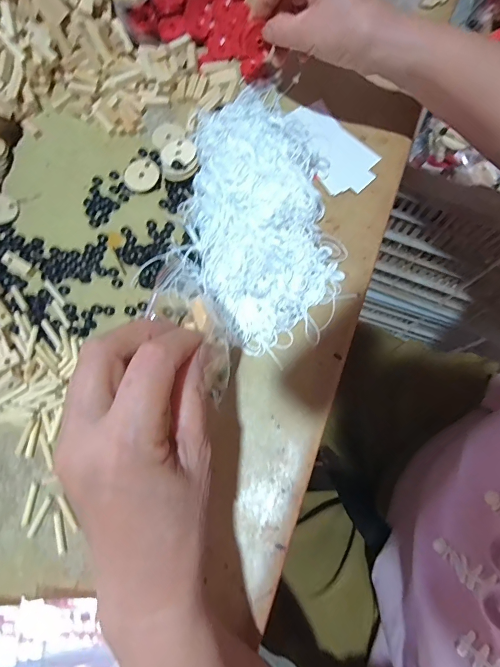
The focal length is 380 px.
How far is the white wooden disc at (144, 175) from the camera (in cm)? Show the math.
Endpoints: (123, 175), (159, 175)
Physical size: about 3.6 cm
Apparent size = 159 - 123 = 36 px
Distance from the camera = focal length * physical size / apparent size = 380 * 3.6 / 36 = 38.0 cm
